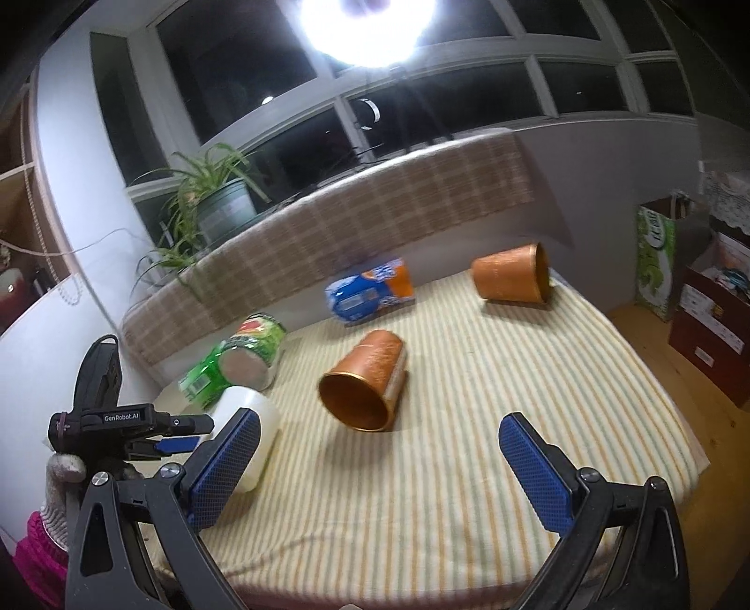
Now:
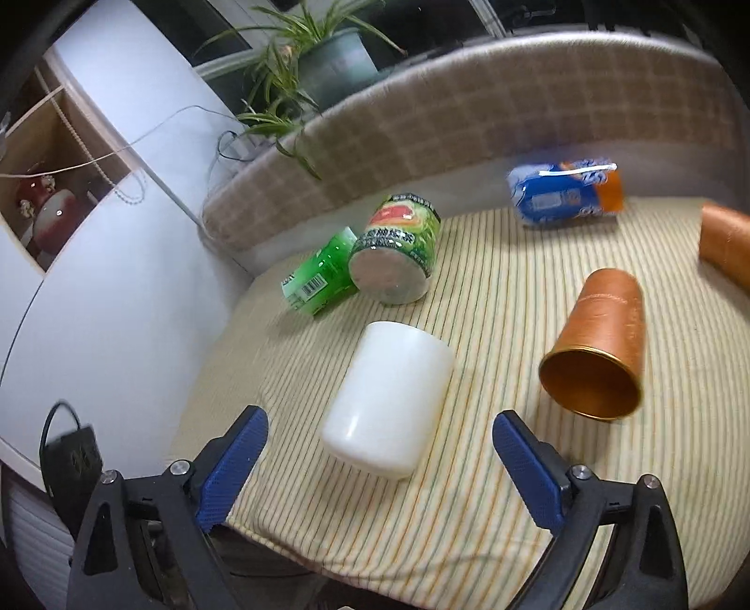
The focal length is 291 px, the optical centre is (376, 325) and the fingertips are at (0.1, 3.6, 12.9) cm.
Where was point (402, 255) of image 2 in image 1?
[250, 352]
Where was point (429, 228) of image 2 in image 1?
[272, 335]
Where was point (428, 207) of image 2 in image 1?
[274, 321]
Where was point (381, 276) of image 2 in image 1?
[240, 370]
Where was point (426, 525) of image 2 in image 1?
[270, 524]
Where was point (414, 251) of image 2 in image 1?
[257, 349]
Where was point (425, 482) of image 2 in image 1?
[267, 494]
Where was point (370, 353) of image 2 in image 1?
[223, 406]
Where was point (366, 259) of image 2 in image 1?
[228, 358]
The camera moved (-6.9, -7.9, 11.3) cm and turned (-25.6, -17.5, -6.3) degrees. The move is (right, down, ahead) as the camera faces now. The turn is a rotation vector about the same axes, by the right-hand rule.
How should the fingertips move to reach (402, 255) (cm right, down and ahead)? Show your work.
Match in image 1: (250, 352)
Lens distortion: too large to triangulate
Depth by eye ≈ 24.5 cm
Right of the camera ≈ 2.3 cm
Down from the camera ≈ -6.0 cm
From the fingertips = (right, down, depth) - fingertips = (2.3, -6.0, 24.5) - (0.1, 3.6, 12.9) = (2.2, -9.6, 11.6) cm
If I closed now, would that point be between the fingertips? no
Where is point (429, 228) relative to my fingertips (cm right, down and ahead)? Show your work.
Match in image 1: (272, 335)
Lens distortion: too large to triangulate
Depth by eye ≈ 27.6 cm
Right of the camera ≈ 5.2 cm
Down from the camera ≈ -9.7 cm
From the fingertips = (right, down, depth) - fingertips = (5.2, -9.7, 27.6) - (0.1, 3.6, 12.9) = (5.1, -13.3, 14.7) cm
If I closed now, would that point be between the fingertips? no
